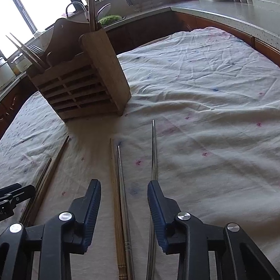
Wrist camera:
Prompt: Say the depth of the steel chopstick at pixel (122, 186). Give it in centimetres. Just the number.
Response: 17.0

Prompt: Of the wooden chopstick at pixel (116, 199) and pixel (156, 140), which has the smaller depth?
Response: wooden chopstick at pixel (116, 199)

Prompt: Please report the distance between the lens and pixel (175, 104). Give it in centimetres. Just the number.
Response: 22.8

